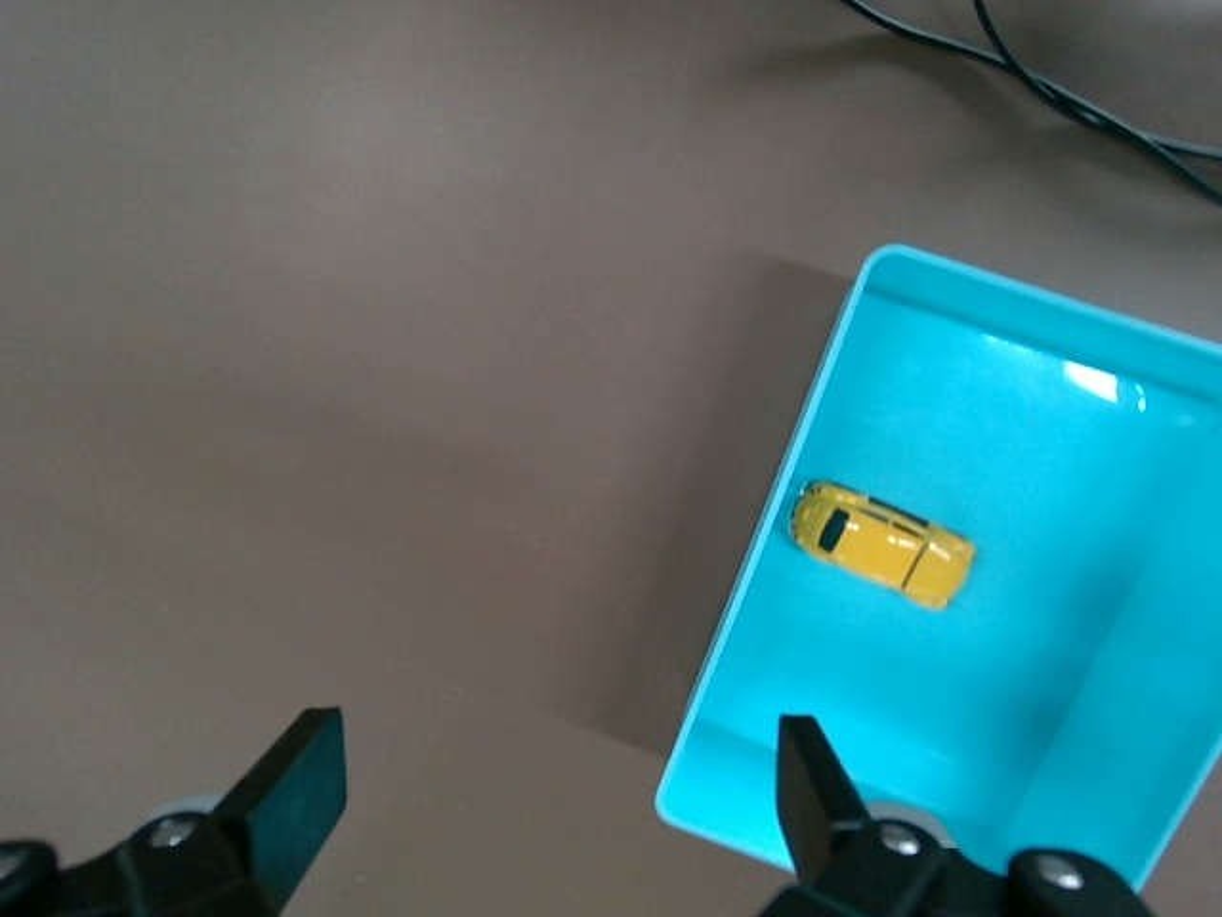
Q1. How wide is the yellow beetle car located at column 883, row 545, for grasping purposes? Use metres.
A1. 0.045 metres

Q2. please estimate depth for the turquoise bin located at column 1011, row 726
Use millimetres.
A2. 461 millimetres

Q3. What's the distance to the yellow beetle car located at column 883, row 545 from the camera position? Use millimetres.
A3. 424 millimetres

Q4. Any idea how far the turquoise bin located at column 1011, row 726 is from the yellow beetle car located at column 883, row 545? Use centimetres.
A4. 15.6 centimetres

